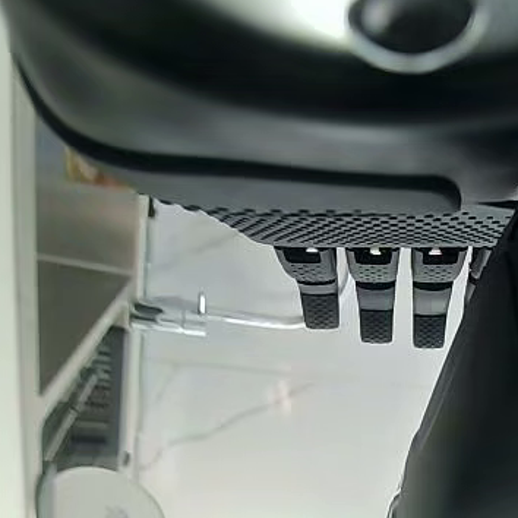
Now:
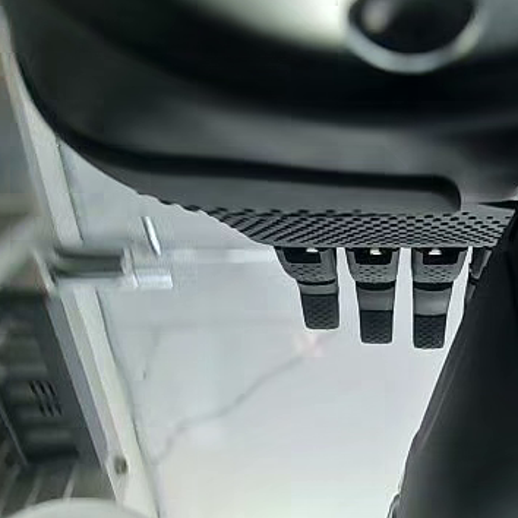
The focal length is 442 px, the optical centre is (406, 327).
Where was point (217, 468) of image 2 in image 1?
[189, 484]
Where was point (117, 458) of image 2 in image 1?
[126, 453]
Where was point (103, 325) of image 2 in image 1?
[139, 355]
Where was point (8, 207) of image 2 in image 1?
[116, 273]
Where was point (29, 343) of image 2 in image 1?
[105, 358]
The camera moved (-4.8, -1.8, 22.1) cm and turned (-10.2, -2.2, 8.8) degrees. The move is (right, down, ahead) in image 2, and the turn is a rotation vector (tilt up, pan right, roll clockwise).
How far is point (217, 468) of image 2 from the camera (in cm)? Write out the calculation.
Match in image 1: (189, 484)
Lens distortion: small
Corrected for the turn = (189, 484) rotated by (10.2, 2.2, -8.8) degrees = (239, 426)
Parallax in y = 426 - 468 = -42 px
Pixels from centre = 426 - 327 = 99 px
Depth = (focal length × move down - pixels from centre × move ahead) / parallax = (442 × (-1.8) - 99 × 22.1) / (-42) = (-795.6 - 2187.9) / (-42) = -2983.5 / (-42) = 71.0 cm
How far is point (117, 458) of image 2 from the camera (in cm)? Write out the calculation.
Match in image 1: (126, 453)
Lens distortion: small
Corrected for the turn = (126, 453) rotated by (10.2, 2.2, -8.8) degrees = (175, 407)
Parallax in x = 175 - 117 = 58 px
Pixels from centre = 175 - 406 = -231 px
Depth = (focal length × move right - pixels from centre × move ahead) / parallax = (442 × (-4.8) - (-231) × 22.1) / 58 = (-2121.6 - (-5105.1)) / 58 = 2983.5 / 58 = 51.4 cm
